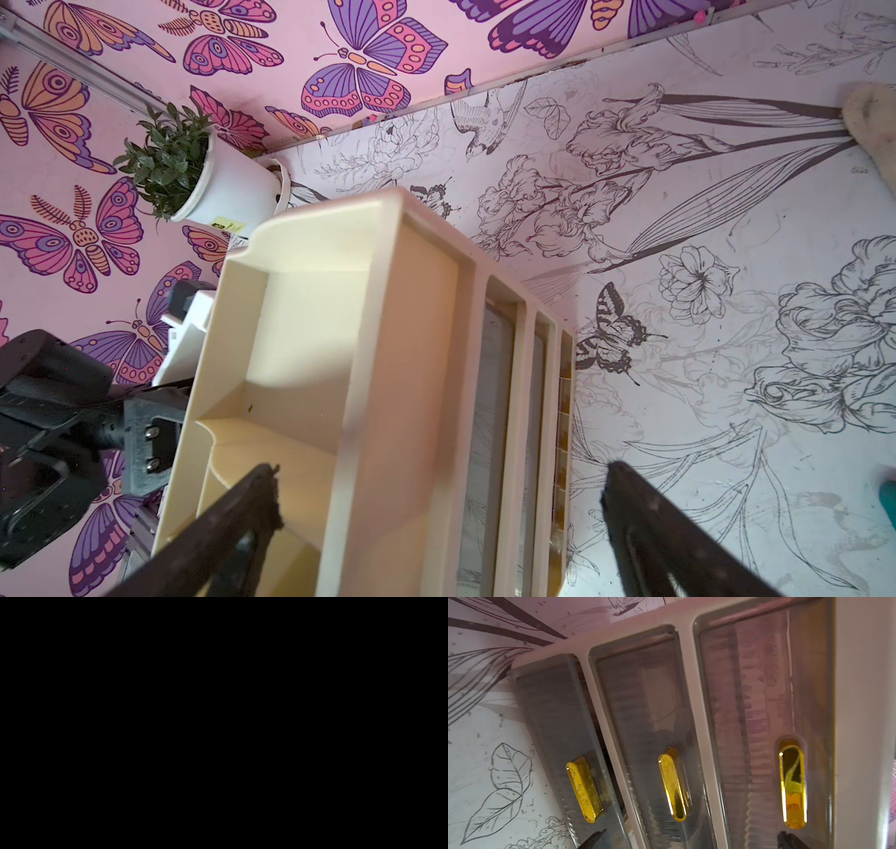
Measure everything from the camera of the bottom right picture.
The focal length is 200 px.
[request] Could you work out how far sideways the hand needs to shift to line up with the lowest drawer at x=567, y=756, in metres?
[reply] Best guess: 0.104 m left.
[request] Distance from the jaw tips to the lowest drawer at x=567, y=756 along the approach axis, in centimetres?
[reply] About 7.5 cm along the axis.
